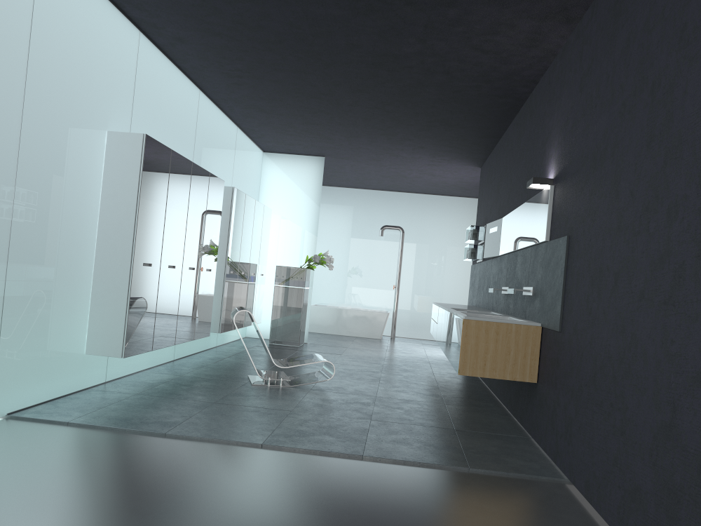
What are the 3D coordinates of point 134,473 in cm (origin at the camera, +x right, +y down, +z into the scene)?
(-135, 132, 389)

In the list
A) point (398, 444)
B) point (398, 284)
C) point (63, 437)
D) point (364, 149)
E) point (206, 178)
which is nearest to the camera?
point (63, 437)

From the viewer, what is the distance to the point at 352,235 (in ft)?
53.5

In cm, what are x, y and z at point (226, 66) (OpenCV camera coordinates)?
(-152, -240, 766)

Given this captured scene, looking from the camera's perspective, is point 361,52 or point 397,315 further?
point 397,315

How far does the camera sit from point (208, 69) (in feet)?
25.7

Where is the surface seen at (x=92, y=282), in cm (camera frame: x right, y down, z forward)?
(-255, 19, 614)

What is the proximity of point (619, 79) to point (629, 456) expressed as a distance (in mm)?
2495

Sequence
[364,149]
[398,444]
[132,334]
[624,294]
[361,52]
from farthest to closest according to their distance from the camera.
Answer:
[364,149], [361,52], [132,334], [398,444], [624,294]

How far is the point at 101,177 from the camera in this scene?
616 centimetres

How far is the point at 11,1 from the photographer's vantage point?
460cm

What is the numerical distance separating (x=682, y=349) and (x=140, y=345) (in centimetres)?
516

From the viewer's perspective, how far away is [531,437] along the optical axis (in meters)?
5.84

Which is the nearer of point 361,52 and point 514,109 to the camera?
point 361,52

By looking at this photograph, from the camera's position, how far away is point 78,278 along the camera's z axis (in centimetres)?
588

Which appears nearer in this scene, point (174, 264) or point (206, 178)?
point (174, 264)

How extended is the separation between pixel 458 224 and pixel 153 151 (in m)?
10.9

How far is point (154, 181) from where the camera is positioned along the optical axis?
645 centimetres

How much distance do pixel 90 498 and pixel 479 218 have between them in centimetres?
949

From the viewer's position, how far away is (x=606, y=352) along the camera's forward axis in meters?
3.99

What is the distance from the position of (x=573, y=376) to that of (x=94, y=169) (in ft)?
15.4

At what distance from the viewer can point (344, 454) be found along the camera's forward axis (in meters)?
4.71

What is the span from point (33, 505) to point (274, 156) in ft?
32.8
